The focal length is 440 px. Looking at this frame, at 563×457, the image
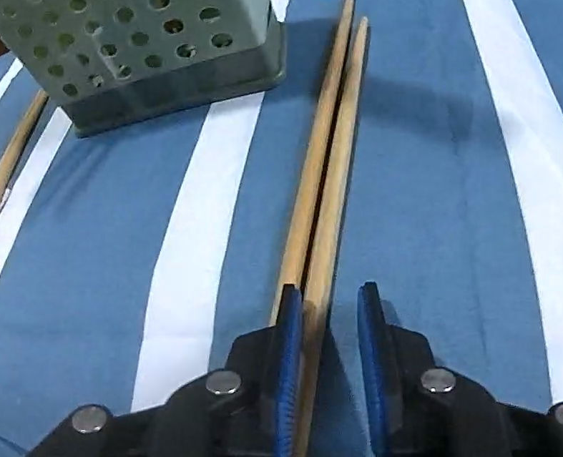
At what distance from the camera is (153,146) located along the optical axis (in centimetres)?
20.7

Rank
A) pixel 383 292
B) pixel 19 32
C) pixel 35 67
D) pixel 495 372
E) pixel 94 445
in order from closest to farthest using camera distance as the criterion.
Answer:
pixel 94 445
pixel 495 372
pixel 383 292
pixel 19 32
pixel 35 67

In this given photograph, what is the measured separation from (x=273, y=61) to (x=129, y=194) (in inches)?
3.61

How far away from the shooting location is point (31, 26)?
6.66 inches

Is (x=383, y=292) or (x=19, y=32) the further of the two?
(x=19, y=32)

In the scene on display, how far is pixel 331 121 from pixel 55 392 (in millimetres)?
158

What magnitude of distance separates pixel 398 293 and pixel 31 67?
205mm

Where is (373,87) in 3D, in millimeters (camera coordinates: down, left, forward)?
(-62, -40, 183)

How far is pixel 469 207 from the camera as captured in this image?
139mm

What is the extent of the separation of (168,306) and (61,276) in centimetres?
6.4

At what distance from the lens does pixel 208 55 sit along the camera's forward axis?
189 mm

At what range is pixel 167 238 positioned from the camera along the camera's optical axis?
6.78 inches

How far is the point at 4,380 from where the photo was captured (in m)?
0.160

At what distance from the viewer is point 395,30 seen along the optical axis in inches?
7.92

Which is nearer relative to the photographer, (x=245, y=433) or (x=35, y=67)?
(x=245, y=433)

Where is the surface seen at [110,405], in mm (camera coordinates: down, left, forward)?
(64, 62, 141)

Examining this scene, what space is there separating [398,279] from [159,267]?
0.294 ft

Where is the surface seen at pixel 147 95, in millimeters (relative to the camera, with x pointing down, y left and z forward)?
(-66, 69, 210)

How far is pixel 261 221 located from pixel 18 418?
0.134m

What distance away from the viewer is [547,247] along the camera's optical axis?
12.2cm

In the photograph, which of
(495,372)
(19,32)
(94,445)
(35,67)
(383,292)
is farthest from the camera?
(35,67)

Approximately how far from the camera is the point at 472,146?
5.95 inches
